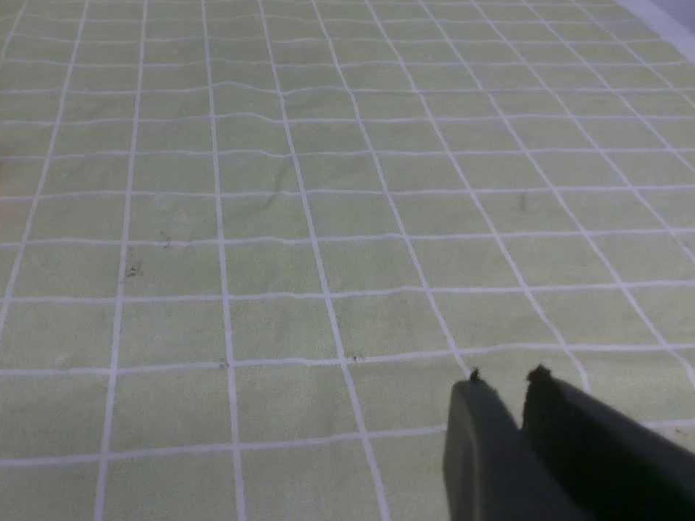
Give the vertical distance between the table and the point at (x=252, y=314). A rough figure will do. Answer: about 0 mm
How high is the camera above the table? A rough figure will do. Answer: about 217 mm
